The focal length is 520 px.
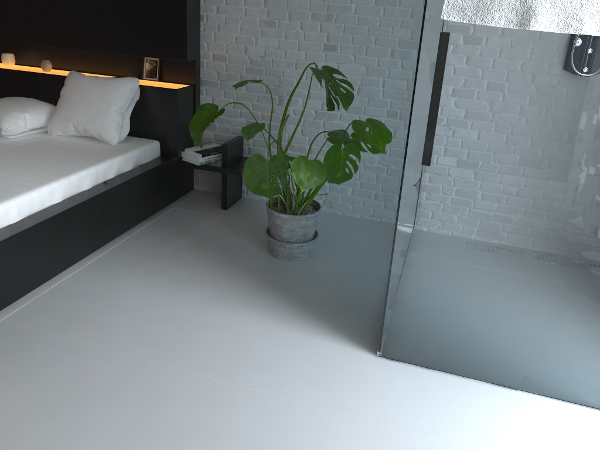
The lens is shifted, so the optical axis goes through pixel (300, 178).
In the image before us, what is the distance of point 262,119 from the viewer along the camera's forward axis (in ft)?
11.3

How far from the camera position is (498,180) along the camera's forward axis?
5.72 feet

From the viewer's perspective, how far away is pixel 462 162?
1.76 meters

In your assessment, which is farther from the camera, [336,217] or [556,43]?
[336,217]

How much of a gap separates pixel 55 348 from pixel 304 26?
222 cm

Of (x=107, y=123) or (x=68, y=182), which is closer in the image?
(x=68, y=182)

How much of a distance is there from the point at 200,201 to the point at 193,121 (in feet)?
3.54

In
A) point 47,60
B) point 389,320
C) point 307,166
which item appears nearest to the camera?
point 389,320

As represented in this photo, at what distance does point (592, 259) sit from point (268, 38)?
227 cm

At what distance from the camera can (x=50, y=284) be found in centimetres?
244

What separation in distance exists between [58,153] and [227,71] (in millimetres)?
1163

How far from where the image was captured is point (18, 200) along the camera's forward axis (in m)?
2.30

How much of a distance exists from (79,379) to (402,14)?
2.46m

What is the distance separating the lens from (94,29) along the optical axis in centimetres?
343

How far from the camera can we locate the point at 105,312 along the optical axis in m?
2.26

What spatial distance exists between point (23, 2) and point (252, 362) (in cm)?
299

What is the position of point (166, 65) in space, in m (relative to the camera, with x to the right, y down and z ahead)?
(-0.90, -0.76, 3.47)

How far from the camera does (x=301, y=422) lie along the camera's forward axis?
1.74 metres

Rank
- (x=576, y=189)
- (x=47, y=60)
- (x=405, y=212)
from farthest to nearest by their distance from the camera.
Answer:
(x=47, y=60) > (x=405, y=212) > (x=576, y=189)

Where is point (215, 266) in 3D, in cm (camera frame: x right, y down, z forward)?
(-44, 46, 271)

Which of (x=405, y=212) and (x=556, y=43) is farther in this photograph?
(x=405, y=212)

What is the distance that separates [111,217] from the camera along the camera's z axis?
279 centimetres

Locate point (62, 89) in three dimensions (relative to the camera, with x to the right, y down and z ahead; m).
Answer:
(-1.50, -0.57, 3.29)
